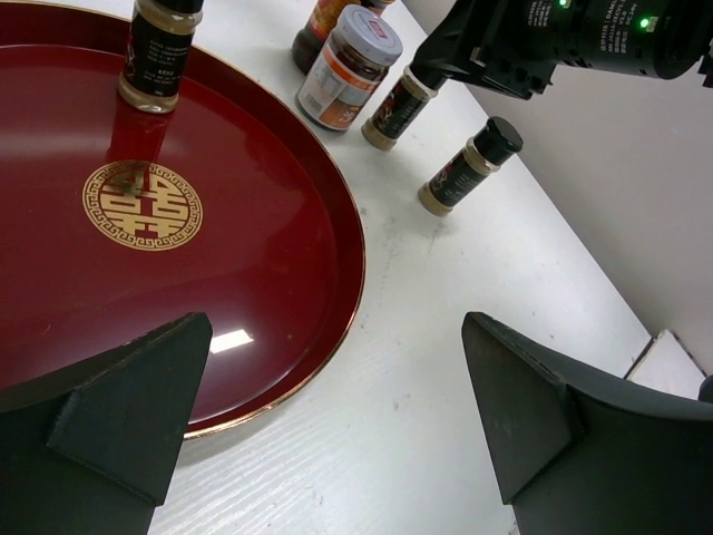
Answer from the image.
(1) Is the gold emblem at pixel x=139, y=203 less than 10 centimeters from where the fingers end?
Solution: nope
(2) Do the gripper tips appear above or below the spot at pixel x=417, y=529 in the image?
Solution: above
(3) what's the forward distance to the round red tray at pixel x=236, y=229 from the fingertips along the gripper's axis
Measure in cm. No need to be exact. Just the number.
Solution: 13
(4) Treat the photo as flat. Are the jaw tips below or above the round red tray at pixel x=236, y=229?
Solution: below
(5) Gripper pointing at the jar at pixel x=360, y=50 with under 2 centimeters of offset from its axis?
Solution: nope
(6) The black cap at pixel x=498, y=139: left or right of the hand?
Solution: right
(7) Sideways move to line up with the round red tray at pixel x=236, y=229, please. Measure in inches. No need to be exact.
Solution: 3 left
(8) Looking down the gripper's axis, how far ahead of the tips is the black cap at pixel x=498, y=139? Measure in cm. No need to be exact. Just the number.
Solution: 25
